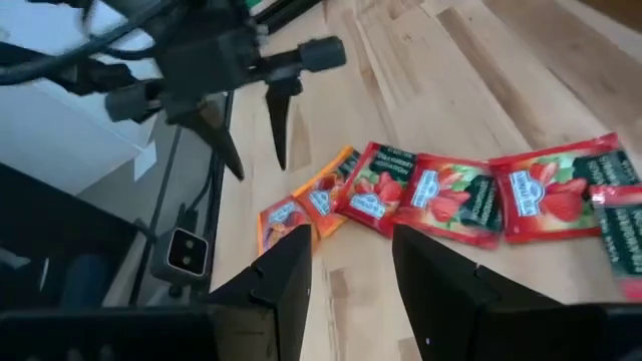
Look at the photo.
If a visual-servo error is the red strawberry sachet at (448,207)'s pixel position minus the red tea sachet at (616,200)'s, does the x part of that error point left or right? left
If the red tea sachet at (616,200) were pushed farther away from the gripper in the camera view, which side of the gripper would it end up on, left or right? right
